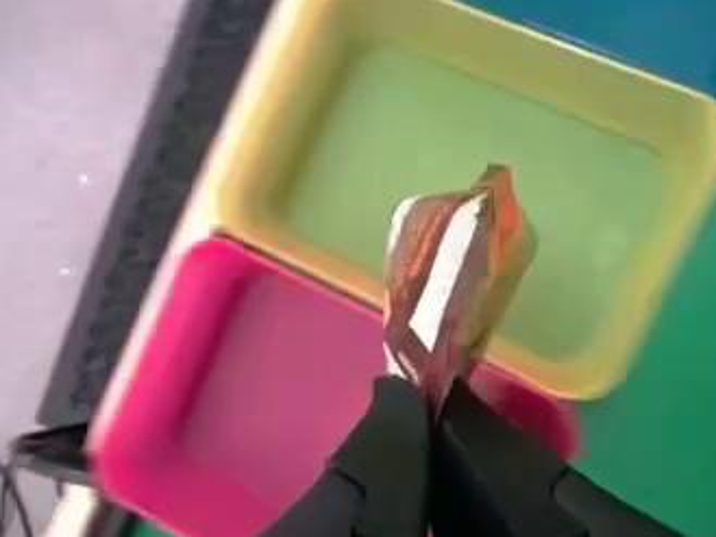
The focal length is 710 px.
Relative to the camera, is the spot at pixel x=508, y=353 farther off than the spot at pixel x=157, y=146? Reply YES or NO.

NO

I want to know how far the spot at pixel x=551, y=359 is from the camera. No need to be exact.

0.33 meters

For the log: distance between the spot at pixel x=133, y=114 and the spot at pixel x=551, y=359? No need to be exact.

1.20 meters

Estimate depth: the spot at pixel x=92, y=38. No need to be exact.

1.39 meters

